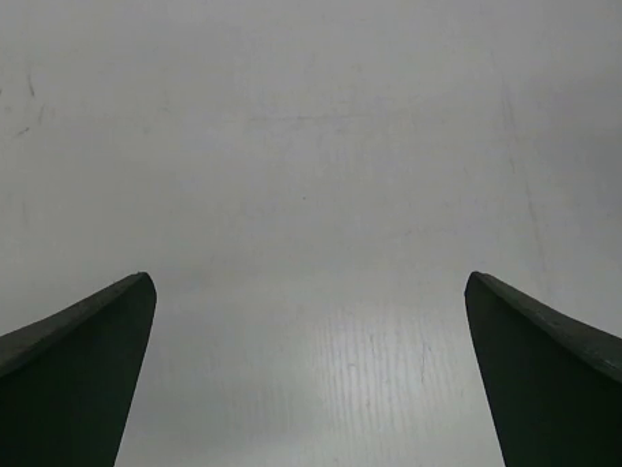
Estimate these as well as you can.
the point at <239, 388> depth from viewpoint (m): 0.317
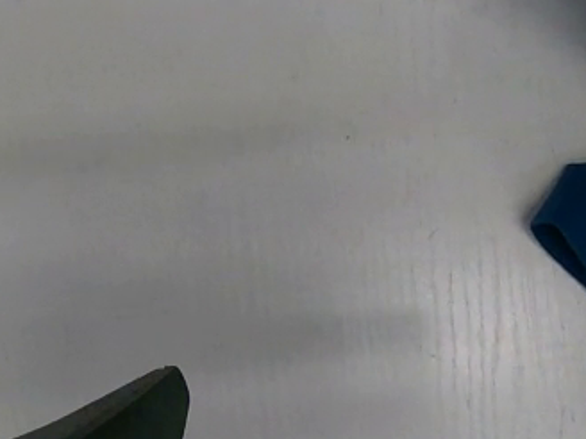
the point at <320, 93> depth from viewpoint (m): 0.238
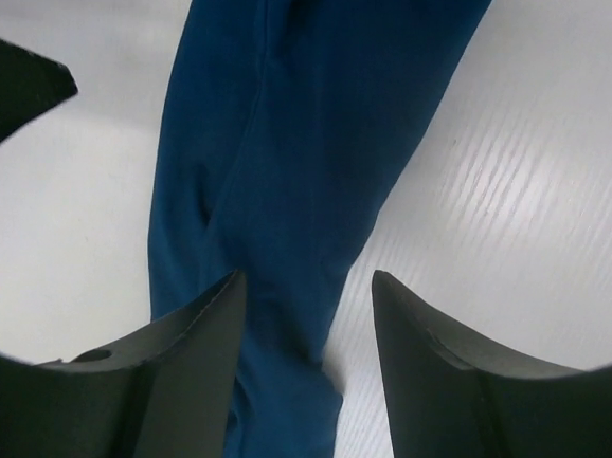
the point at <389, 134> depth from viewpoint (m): 0.218
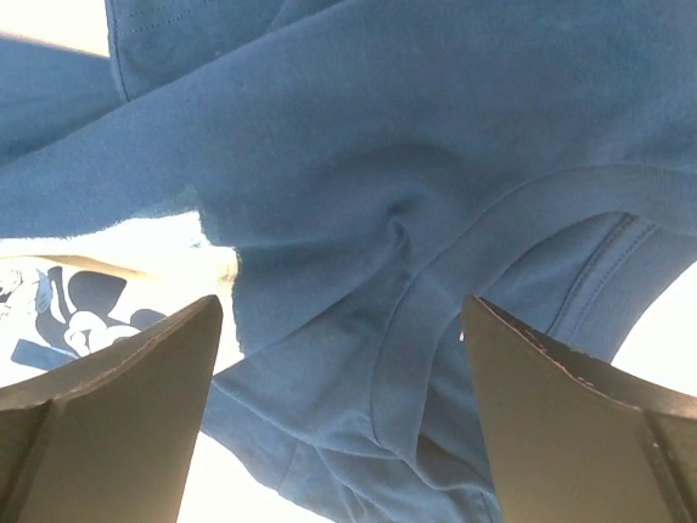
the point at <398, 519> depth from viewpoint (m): 0.224
